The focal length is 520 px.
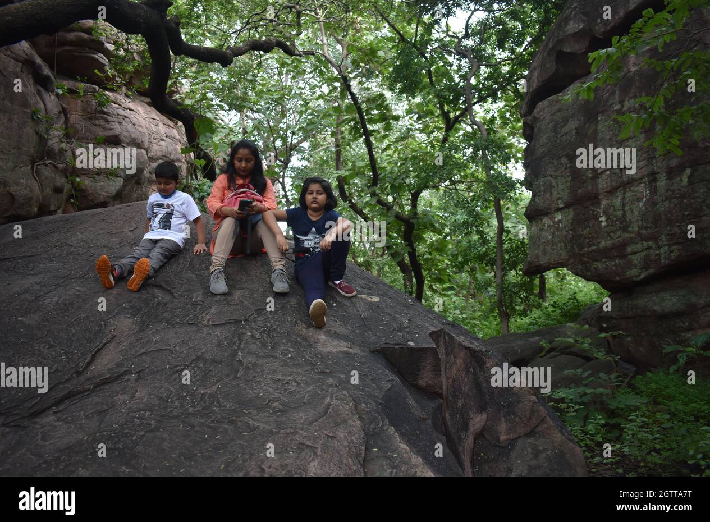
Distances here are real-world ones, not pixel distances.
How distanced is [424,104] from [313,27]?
4036 millimetres

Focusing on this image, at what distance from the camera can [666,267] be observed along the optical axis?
737cm

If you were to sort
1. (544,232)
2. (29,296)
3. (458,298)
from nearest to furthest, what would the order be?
(29,296)
(544,232)
(458,298)

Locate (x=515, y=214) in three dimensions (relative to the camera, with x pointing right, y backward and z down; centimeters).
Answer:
(463, -1510, -134)

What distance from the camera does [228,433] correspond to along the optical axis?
3.25m

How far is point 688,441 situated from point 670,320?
2.65m

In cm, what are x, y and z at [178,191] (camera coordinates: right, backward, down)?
(-196, -582, -77)

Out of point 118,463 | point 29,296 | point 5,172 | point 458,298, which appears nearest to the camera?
point 118,463

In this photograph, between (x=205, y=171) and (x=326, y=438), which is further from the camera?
(x=205, y=171)

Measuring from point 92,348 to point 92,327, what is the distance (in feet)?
1.01

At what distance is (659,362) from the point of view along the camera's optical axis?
7682 mm

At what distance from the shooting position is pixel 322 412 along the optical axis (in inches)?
137

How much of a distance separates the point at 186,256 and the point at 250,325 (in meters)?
1.48

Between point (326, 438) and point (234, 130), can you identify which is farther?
point (234, 130)

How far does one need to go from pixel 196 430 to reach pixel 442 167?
26.4 feet

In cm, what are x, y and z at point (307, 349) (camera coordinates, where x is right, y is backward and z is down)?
(-39, -427, 72)

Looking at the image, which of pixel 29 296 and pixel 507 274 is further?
pixel 507 274

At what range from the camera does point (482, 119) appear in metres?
12.4

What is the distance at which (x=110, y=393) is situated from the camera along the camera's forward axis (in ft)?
11.9

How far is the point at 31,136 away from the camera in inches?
286

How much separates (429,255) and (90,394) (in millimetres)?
9959

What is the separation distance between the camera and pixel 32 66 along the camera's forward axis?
757cm

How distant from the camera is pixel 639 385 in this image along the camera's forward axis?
701cm
